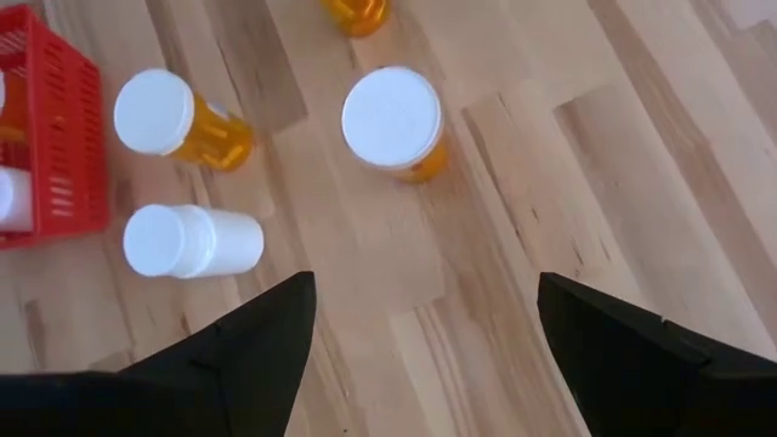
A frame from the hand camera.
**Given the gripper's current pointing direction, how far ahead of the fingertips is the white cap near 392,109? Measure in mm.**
84 mm

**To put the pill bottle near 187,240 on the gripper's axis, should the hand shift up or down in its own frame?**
down

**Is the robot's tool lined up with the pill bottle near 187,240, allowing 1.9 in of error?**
no

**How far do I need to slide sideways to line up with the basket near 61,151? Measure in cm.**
left by 22.7 cm

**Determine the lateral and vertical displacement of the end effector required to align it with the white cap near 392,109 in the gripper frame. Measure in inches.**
left by 0.5 in, then up by 1.6 in

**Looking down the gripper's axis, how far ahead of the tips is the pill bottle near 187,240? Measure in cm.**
8.1 cm

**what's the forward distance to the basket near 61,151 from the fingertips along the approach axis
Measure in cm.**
15.5 cm

